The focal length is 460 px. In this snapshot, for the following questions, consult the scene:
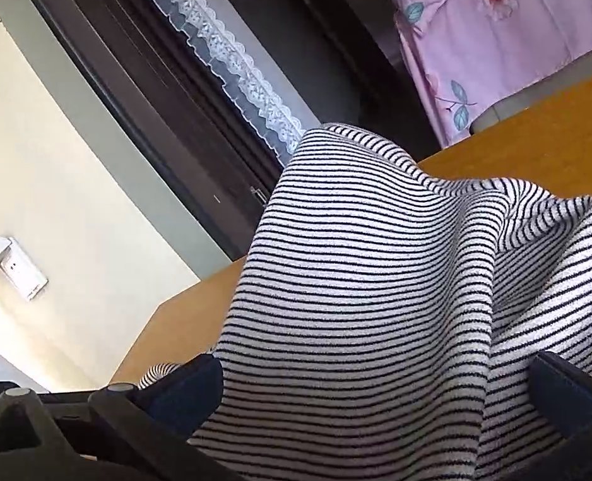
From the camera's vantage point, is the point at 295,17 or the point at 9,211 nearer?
the point at 9,211

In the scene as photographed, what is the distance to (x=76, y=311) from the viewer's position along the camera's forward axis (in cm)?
80.1

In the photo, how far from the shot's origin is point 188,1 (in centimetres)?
79.2

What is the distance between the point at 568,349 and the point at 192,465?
101 millimetres

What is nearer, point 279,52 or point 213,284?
point 213,284

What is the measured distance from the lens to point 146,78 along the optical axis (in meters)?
0.67

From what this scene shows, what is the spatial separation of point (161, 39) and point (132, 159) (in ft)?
0.80

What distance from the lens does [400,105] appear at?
2.69 m

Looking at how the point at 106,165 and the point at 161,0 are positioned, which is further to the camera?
the point at 161,0

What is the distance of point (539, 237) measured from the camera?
0.473ft

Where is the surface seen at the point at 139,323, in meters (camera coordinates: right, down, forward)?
(-0.273, 0.140, 0.772)

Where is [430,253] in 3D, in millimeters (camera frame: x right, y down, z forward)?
(47, 5, 160)

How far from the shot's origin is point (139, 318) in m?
0.76

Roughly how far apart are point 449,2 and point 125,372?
3.315 ft

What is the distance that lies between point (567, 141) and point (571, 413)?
0.673ft

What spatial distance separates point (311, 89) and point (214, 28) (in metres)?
1.65

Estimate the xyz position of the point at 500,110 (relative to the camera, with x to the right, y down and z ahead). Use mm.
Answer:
(510, -337, 1083)

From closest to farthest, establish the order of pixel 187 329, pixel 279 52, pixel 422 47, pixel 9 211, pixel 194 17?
pixel 187 329
pixel 9 211
pixel 194 17
pixel 422 47
pixel 279 52

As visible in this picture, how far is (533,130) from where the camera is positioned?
0.27 meters

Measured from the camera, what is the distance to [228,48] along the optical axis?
827 mm

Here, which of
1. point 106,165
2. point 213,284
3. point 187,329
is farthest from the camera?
point 106,165

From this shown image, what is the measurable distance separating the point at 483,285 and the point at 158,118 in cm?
62.2

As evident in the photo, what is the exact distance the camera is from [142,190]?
66.3 centimetres
